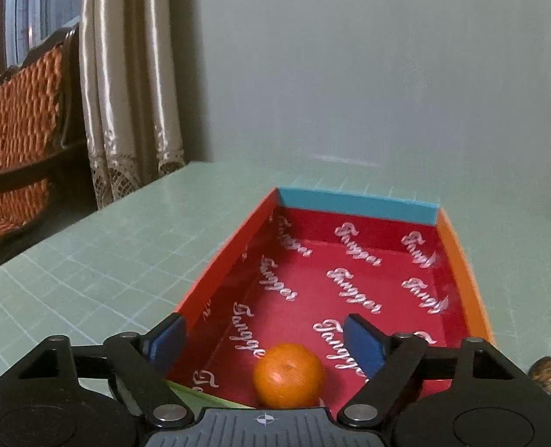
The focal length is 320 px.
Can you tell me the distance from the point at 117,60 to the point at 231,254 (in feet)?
1.766

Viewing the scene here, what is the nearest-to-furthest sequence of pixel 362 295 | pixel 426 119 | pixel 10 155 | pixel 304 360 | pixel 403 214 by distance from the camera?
pixel 304 360 < pixel 362 295 < pixel 403 214 < pixel 426 119 < pixel 10 155

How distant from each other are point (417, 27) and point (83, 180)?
754 mm

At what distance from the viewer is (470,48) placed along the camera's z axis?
0.390 m

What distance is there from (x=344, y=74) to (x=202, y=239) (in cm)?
37.1

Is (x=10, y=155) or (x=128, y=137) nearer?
(x=128, y=137)

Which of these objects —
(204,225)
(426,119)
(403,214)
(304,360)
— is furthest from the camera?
(426,119)

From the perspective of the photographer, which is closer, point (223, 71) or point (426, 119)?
point (426, 119)

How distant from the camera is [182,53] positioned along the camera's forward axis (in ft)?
2.035

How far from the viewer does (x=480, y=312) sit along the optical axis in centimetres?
15.3

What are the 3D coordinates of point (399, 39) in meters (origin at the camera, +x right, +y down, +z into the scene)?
(0.202, -0.302, 0.440)

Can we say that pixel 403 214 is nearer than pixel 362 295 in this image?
No

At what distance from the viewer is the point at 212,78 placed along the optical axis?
24.50 inches

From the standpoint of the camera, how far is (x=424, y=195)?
478mm

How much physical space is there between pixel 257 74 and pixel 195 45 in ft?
0.555

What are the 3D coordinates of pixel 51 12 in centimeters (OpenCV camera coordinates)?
(-94.7, -93.3, 92.0)

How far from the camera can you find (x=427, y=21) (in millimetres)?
404

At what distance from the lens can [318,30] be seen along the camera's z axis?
49.3cm

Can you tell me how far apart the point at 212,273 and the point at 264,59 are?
494 mm

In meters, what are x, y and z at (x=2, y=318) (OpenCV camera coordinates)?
(-0.255, 0.085, 0.215)

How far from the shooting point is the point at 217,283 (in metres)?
0.208

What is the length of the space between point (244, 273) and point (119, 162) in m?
0.480

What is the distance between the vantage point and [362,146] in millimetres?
544
